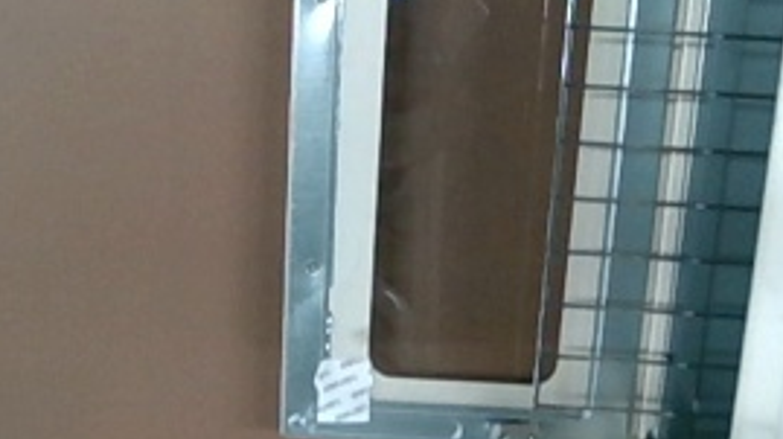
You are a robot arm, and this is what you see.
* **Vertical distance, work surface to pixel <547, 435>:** 1.7 inches
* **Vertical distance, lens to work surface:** 20.9 inches
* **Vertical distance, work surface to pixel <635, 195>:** 1.5 inches
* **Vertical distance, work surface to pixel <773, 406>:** 8.3 inches
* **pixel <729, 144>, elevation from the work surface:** 1.9 inches
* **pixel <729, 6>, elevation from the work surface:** 1.9 inches
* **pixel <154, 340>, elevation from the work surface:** 0.0 inches
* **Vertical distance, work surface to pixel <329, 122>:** 1.3 inches
